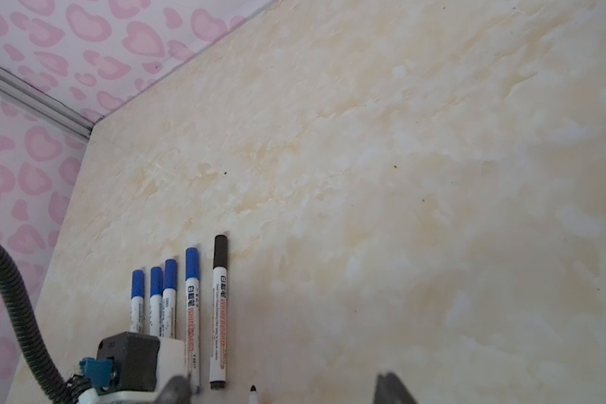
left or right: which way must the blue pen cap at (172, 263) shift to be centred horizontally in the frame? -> right
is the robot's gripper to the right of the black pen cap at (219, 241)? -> yes
